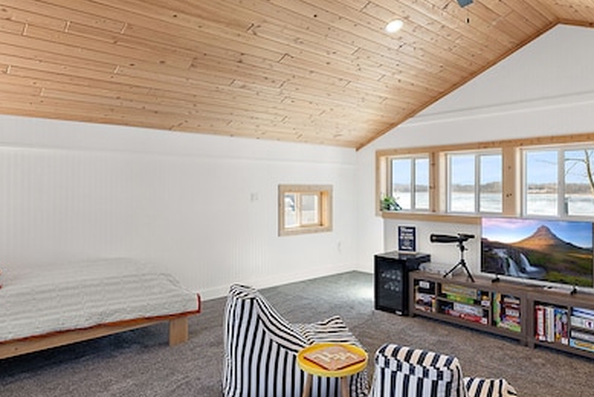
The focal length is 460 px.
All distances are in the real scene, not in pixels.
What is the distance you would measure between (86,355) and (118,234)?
62.6 inches

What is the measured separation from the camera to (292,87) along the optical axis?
5.06 metres

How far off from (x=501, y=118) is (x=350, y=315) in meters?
2.96

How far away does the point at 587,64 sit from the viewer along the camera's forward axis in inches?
178

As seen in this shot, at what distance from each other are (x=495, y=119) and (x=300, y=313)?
3.30 m

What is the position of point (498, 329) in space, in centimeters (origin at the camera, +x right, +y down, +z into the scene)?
(195, 125, 435)

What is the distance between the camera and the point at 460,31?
454 cm

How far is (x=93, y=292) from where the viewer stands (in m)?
3.96

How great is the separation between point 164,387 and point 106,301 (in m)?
0.99

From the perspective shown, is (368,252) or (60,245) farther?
(368,252)

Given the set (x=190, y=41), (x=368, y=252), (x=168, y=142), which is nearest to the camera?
(x=190, y=41)

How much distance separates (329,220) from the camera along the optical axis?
730 cm

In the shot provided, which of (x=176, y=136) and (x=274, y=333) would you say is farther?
(x=176, y=136)

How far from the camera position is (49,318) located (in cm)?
369

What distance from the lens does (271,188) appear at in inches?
260

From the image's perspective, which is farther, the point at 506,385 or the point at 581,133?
the point at 581,133

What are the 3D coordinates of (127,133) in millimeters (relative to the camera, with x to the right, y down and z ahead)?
(-1923, -755, 5329)

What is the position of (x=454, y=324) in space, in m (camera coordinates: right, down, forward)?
(1.66, 1.31, 4.74)

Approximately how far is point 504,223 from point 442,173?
1735 millimetres

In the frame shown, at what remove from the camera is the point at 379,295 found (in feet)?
17.5

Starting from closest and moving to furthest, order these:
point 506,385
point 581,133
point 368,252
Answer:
point 506,385 < point 581,133 < point 368,252

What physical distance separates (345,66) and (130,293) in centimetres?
308

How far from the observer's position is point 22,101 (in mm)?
4420
